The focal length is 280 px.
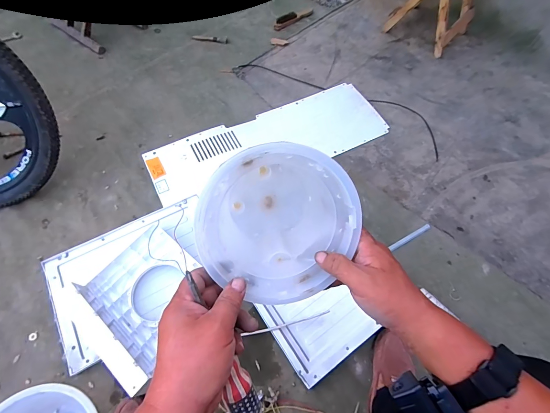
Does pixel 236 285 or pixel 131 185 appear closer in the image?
pixel 236 285

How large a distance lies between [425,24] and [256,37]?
32.25 inches

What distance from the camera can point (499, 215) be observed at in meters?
0.912

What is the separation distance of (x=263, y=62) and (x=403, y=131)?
0.624 m

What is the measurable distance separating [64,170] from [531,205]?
1491 millimetres

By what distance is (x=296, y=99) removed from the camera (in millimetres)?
1110

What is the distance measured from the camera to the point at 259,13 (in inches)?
50.22

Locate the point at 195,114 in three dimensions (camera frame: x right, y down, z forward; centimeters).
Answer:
(-28.5, -33.0, 100.1)

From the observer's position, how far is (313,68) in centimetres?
117.9

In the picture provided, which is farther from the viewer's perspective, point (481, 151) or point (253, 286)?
point (481, 151)

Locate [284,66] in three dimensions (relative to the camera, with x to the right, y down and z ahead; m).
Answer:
(0.036, -0.579, 1.162)

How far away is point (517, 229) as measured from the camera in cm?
87.9

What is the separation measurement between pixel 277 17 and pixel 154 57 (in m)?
0.575

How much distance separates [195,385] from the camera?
0.736ft

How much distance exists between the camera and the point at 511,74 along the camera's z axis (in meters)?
1.232

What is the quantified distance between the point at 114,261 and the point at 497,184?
3.974 feet

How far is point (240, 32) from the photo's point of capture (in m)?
1.206

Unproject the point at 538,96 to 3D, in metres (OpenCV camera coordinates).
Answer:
(1.086, -0.454, 1.170)

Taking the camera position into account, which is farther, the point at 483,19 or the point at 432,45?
the point at 483,19

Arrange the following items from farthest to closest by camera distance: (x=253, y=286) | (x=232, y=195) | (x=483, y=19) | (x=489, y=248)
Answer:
(x=483, y=19), (x=489, y=248), (x=232, y=195), (x=253, y=286)

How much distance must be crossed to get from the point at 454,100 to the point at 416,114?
0.209 m

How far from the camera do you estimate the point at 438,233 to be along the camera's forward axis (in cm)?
86.9

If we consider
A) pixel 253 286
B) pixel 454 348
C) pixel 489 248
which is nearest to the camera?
pixel 454 348
